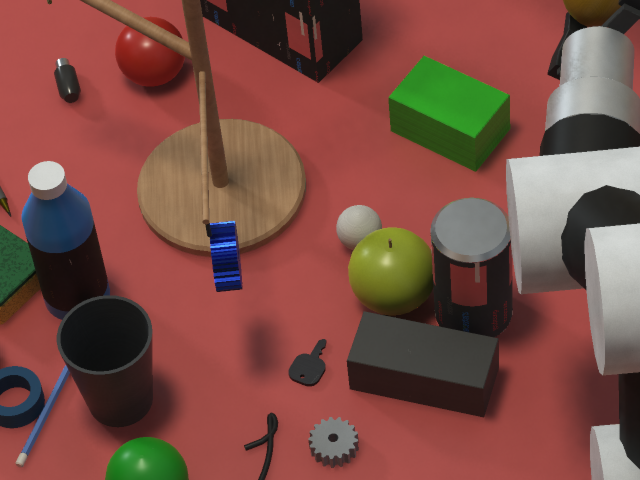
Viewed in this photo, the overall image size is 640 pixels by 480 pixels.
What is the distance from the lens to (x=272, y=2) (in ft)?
6.977

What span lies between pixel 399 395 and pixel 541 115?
1.083 ft

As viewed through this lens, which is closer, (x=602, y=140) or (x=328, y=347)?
(x=602, y=140)

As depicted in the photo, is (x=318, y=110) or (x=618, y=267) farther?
(x=318, y=110)

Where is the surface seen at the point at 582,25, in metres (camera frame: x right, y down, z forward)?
(0.214, -0.175, 1.919)

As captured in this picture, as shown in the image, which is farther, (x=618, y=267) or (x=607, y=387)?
(x=607, y=387)

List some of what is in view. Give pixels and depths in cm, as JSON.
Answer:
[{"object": "ball", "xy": [356, 225], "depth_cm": 202.2}]

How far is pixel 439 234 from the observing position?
190.3cm

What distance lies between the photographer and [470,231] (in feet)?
6.242

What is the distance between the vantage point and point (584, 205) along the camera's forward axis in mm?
1704

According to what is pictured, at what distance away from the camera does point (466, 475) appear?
1.907 metres

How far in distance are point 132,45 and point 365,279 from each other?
345 millimetres

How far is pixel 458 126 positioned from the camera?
206.5 centimetres

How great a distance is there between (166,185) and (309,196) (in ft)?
0.418

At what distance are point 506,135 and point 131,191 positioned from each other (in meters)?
0.341

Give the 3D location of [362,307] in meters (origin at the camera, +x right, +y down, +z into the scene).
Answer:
(0.036, 0.058, 2.015)

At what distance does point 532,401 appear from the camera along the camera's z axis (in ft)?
6.381

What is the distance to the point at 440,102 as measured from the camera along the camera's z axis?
2.083 meters
